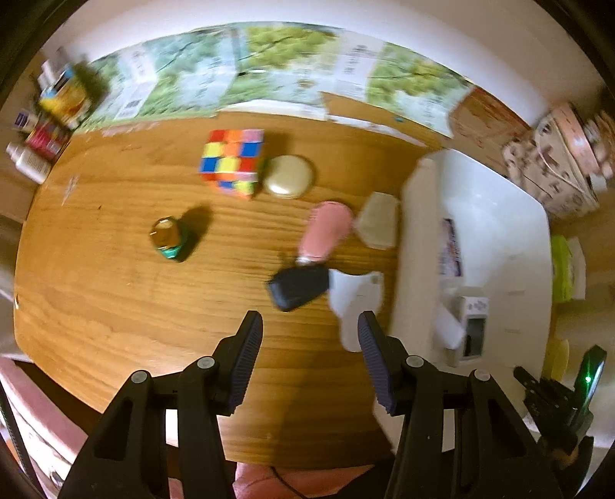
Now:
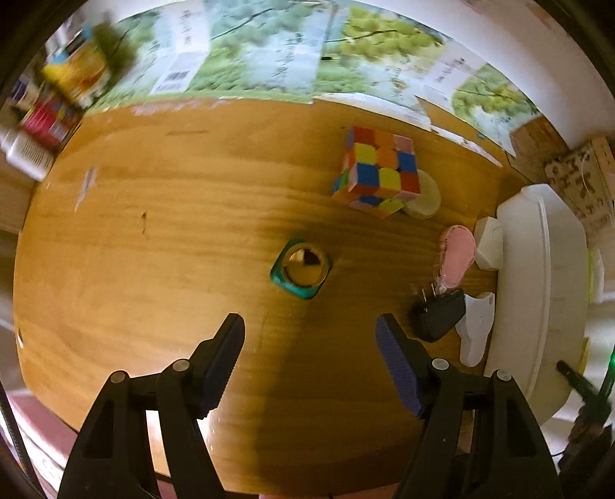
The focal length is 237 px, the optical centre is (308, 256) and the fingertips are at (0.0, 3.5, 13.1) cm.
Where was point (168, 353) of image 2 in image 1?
[103, 301]
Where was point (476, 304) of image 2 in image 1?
[351, 281]
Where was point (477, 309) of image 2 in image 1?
[353, 287]
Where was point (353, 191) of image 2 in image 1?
[207, 179]
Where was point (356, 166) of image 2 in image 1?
[202, 159]
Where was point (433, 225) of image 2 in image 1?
[304, 204]
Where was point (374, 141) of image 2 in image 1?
[224, 138]
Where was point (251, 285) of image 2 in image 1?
[150, 252]
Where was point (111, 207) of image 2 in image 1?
[82, 202]
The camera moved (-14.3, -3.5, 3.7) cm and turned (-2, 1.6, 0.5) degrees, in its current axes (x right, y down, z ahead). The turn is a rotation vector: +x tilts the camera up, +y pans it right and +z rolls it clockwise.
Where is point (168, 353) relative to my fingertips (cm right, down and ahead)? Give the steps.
Same point in image 1: (103, 301)
Lens distortion: too large to triangulate
Depth by eye ~ 17.2 cm
Right of the camera ~ -12.5 cm
Down from the camera ~ 8.7 cm
Offset = (right, down, depth) - fingertips = (-12.5, 8.7, 17.2) - (0.0, 3.5, 13.1) = (-12.5, 5.2, 4.1) cm
Would the fingertips close on that exact spot? no
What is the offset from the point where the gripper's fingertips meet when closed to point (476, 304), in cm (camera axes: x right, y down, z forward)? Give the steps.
Same point in image 1: (351, 281)
Lens distortion: too large to triangulate
Depth by eye ~ 20.1 cm
Right of the camera ~ 17.8 cm
Down from the camera ~ 5.0 cm
Offset = (right, down, depth) - fingertips = (17.8, 5.0, 20.1) - (0.0, 3.5, 13.1) = (17.8, 1.5, 7.0) cm
Would the fingertips close on that exact spot? no
